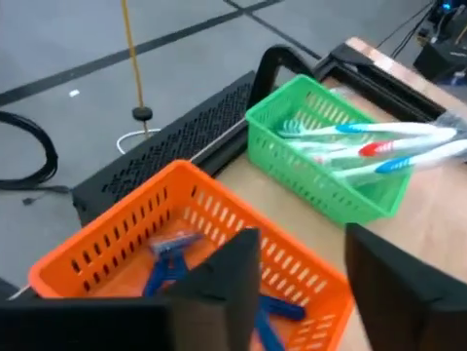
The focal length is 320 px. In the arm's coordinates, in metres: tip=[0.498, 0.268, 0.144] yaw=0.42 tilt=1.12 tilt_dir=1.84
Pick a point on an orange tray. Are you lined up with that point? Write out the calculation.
Orange tray: at (99, 264)
Going straight down, the gripper lands at: (227, 340)
Offset right in the picture ≈ -0.084 m
Offset up in the picture ≈ 0.025 m
Picture right, in the arm's axes = (cos(yaw), sin(yaw)) = (cos(0.42), sin(0.42)) = (0.913, 0.408)
Picture up, in the arm's axes = (-sin(yaw), cos(yaw)) = (-0.408, 0.913)
Move = offset right · picture right + offset up · picture up = -0.084 · (0.913, 0.408) + 0.025 · (-0.408, 0.913) = (-0.087, -0.011) m
New position = tip + move = (0.498, 0.268) + (-0.087, -0.011) = (0.411, 0.257) m
Distance to move = √((-0.087)² + (-0.011)²) = 0.088 m
Lined up (within 0.02 m)? 0.088 ≥ 0.02, so no
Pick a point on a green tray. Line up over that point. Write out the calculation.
Green tray: at (303, 101)
Going straight down, the gripper lands at: (227, 340)
Offset right in the picture ≈ 0.050 m
Offset up in the picture ≈ 0.230 m
Picture right, in the arm's axes = (cos(yaw), sin(yaw)) = (cos(0.42), sin(0.42)) = (0.913, 0.408)
Picture up, in the arm's axes = (-sin(yaw), cos(yaw)) = (-0.408, 0.913)
Move = offset right · picture right + offset up · picture up = 0.050 · (0.913, 0.408) + 0.230 · (-0.408, 0.913) = (-0.048, 0.230) m
New position = tip + move = (0.498, 0.268) + (-0.048, 0.230) = (0.450, 0.498) m
Distance to move = √((-0.048)² + 0.230²) = 0.235 m
Already lined up (within 0.02 m)? 0.235 ≥ 0.02, so no
